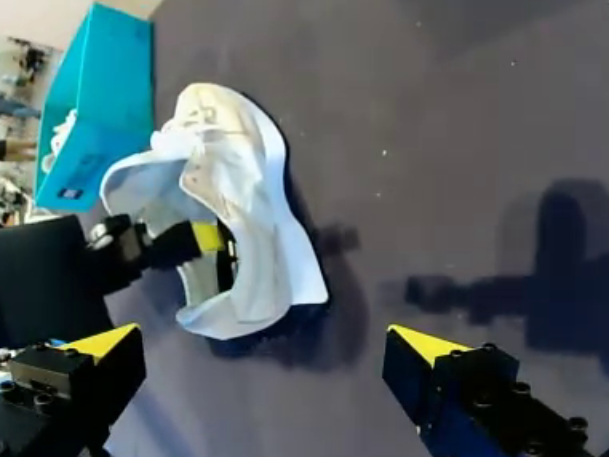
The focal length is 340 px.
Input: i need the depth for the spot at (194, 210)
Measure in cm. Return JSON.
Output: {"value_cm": 28.4}
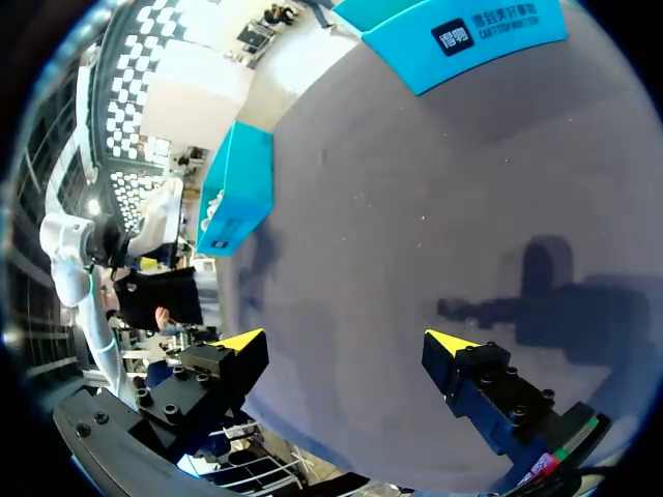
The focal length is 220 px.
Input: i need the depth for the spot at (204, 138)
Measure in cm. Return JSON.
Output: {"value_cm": 430.7}
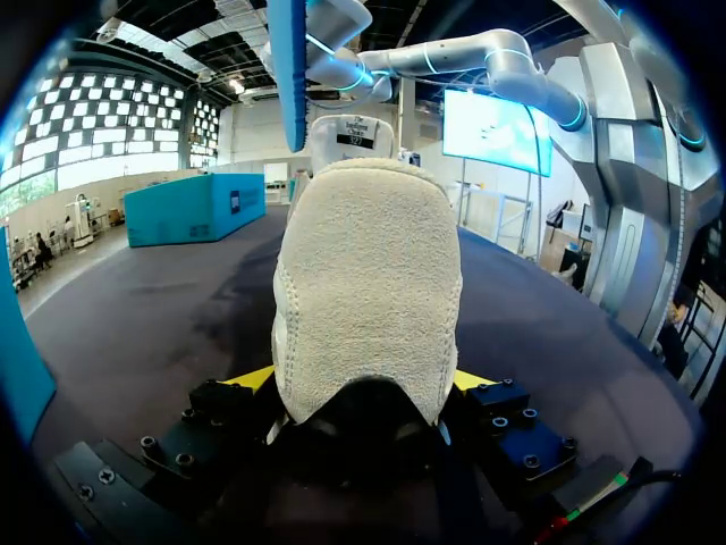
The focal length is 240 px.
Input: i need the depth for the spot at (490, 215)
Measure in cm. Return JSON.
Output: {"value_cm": 340.9}
